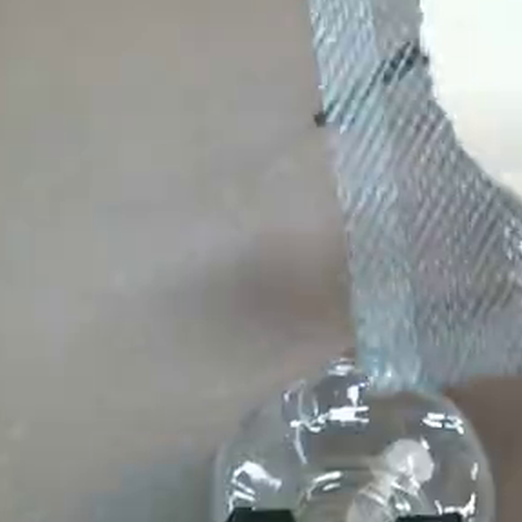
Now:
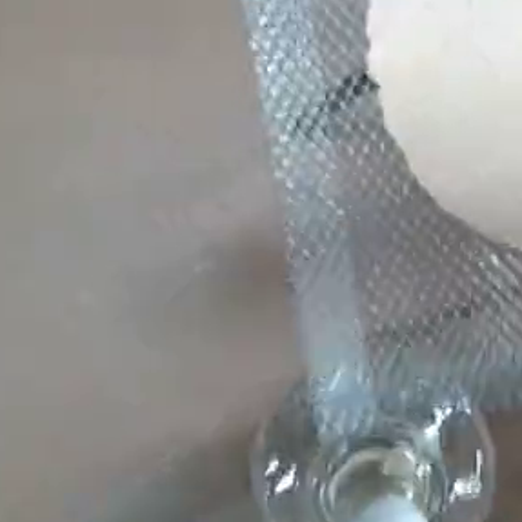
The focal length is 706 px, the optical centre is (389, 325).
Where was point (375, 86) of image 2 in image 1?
[426, 59]
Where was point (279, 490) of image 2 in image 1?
moved
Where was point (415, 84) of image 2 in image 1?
[464, 59]
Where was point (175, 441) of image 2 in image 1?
[199, 426]
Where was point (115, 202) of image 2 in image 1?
[146, 191]
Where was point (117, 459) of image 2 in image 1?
[141, 444]
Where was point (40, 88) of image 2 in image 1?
[77, 79]
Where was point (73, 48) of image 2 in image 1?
[110, 41]
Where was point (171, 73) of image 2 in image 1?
[205, 67]
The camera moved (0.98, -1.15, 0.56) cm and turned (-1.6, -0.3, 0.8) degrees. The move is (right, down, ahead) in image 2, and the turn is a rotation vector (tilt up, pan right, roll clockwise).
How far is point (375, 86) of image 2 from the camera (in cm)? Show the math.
Same point in image 1: (426, 59)
Lens distortion: small
With the camera's turn undone = (426, 59) rotated by (1.6, 0.3, -0.8) degrees = (426, 36)
Parallax in x = 426 - 375 = 51 px
Pixels from centre = 426 - 389 = 37 px
Depth = (focal length * move right - pixels from centre * move ahead) / parallax = (706 * 0.98 - 37 * 0.56) / 51 = (691.88 - 20.72) / 51 = 671.16 / 51 = 13.2 cm
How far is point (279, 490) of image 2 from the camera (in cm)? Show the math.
Same point in image 1: it moved, so can't triangulate
Estimated depth: about 26.9 cm
